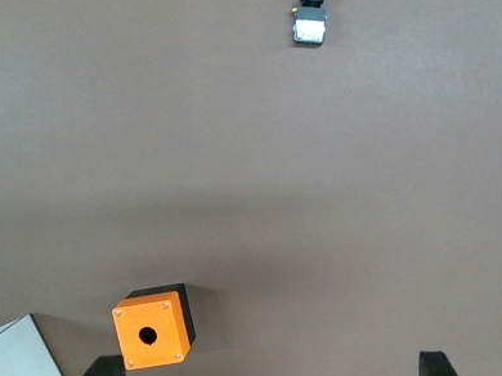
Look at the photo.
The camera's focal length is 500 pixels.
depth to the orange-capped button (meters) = 0.56
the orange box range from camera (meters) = 0.58
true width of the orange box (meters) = 0.09
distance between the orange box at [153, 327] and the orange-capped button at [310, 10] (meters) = 0.41
